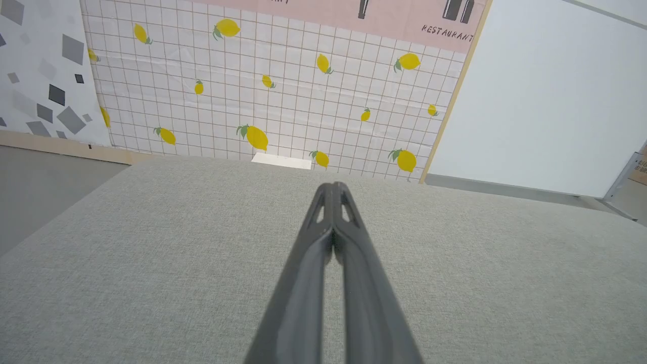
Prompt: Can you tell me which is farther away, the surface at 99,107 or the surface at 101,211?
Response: the surface at 99,107

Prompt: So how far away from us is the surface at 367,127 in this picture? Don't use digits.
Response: eighty-eight centimetres

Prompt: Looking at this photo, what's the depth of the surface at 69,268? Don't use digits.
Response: twenty-two centimetres

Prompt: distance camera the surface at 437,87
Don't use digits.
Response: eighty-two centimetres

